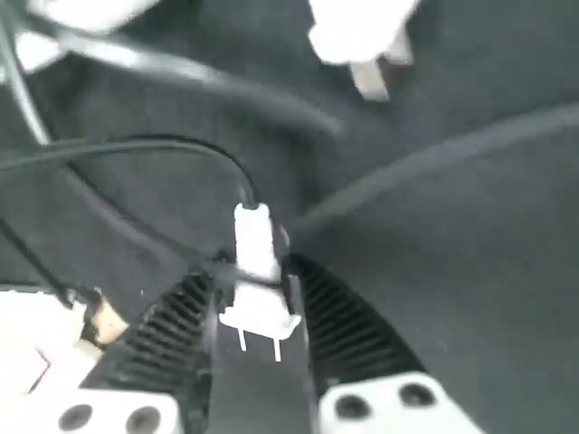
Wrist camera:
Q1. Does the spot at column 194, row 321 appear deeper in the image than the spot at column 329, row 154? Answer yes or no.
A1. No

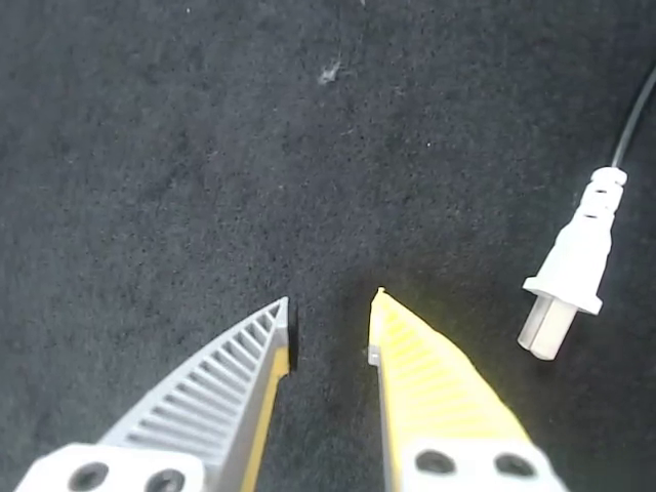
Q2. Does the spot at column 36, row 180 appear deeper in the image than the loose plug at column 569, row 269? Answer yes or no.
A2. Yes

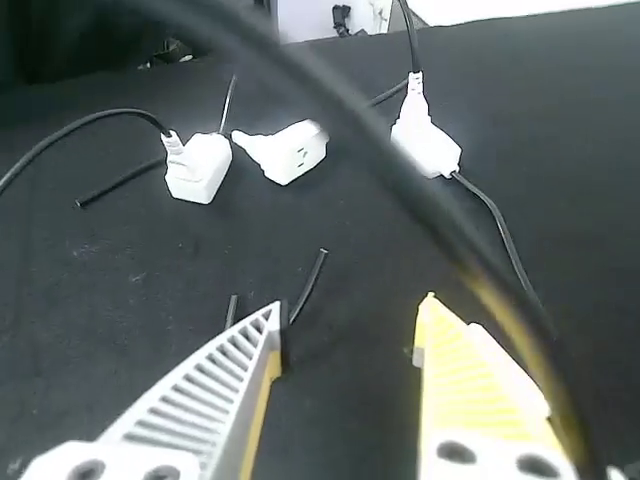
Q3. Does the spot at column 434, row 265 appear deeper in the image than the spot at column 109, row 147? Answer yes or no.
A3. No

